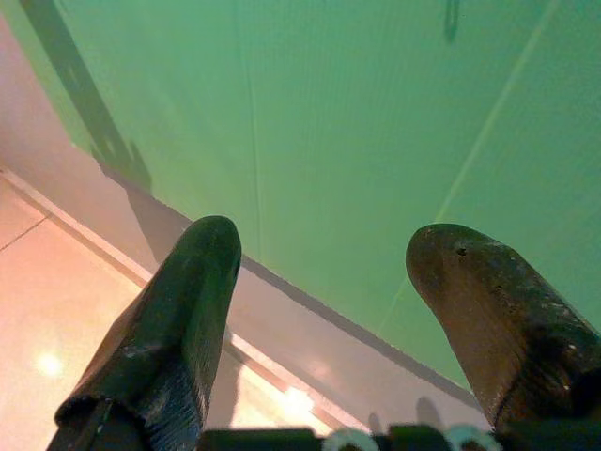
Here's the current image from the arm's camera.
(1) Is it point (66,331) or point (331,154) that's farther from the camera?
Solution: Point (66,331) is the more distant one.
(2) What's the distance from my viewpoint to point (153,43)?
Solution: I'd say 9.5 inches.
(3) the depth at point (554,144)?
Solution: Its depth is about 5.3 inches.
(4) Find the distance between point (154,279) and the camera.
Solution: Estimated at 2.8 inches.
